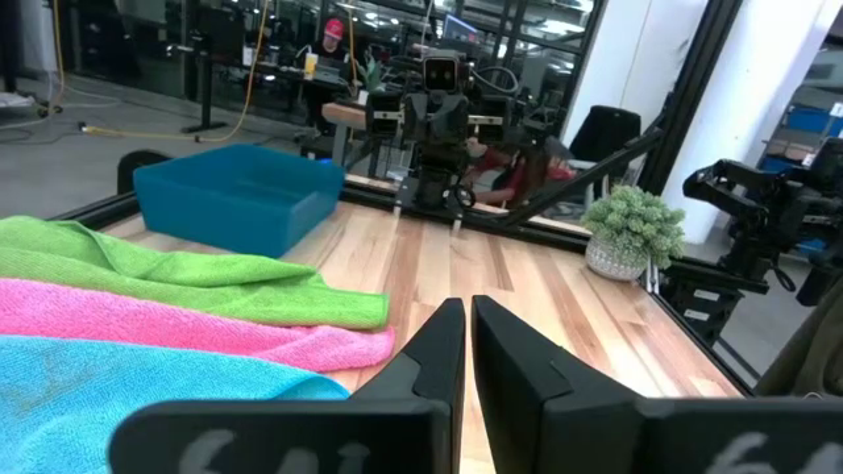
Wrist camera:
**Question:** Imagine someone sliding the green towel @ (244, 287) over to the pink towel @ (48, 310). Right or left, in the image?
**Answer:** left

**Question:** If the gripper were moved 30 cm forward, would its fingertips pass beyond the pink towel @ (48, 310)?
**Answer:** Yes.

